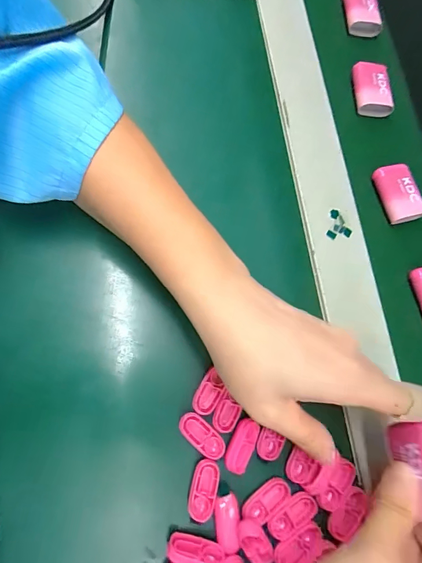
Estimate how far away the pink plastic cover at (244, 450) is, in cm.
23.0
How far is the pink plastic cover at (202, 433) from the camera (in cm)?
22.9
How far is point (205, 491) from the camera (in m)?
0.219
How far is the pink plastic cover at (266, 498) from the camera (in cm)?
22.4
